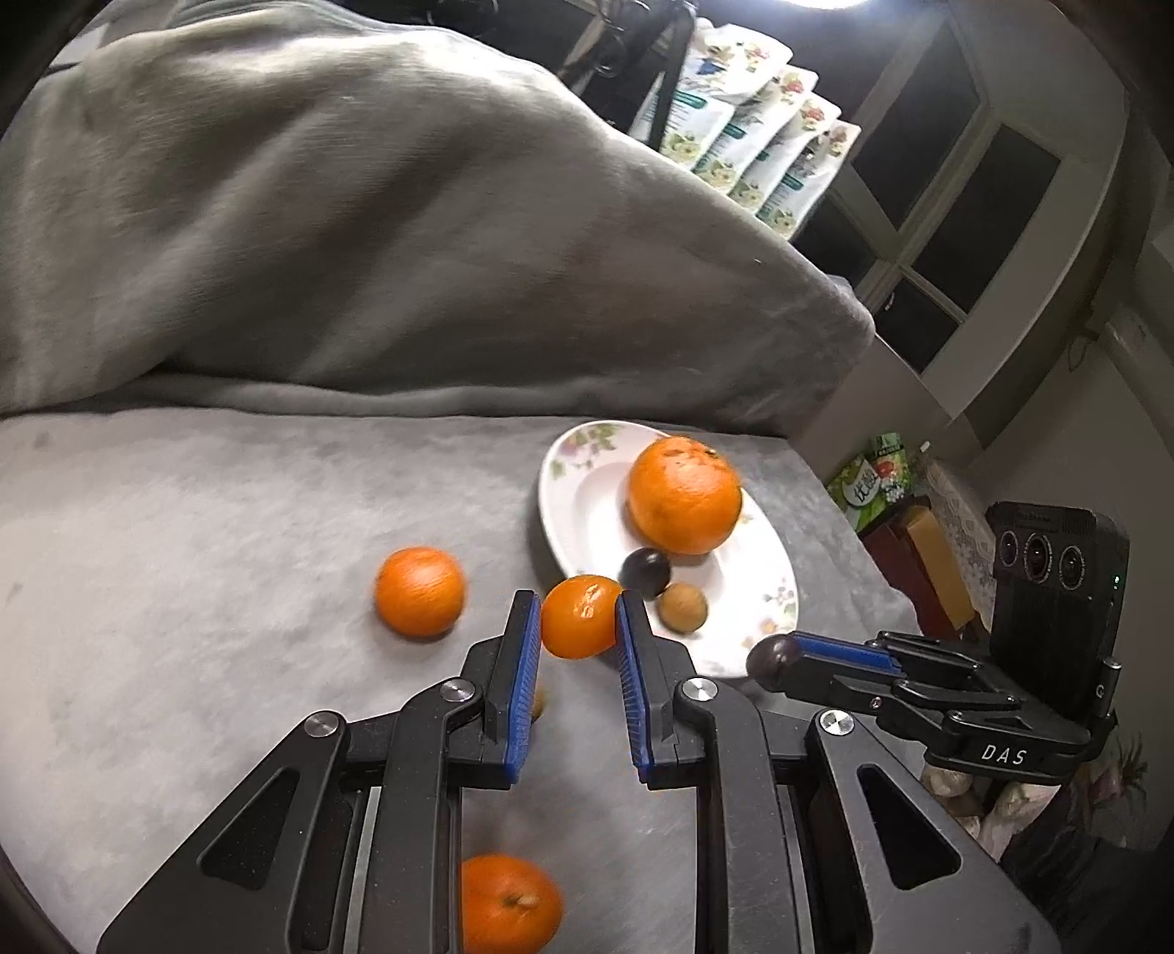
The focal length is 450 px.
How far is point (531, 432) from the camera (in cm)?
29.5
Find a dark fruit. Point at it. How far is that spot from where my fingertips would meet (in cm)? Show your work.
Where the fingertips would meet: pixel (576, 604), depth ≈ 13.1 cm
Dark fruit: pixel (646, 571), depth ≈ 23.1 cm
Ahead = object depth − fingertip depth = 23.1 − 13.1 = 10.0 cm
Right of the fingertips ≈ 3.6 cm
Down from the fingertips ≈ 0.9 cm
Distance = √(ahead² + right² + down²) = √(10.0² + 3.6² + 0.9²) = 10.7 cm
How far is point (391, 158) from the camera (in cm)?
14.6
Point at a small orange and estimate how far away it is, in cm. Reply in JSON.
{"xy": [422, 581], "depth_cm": 16.0}
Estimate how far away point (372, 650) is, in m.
0.159
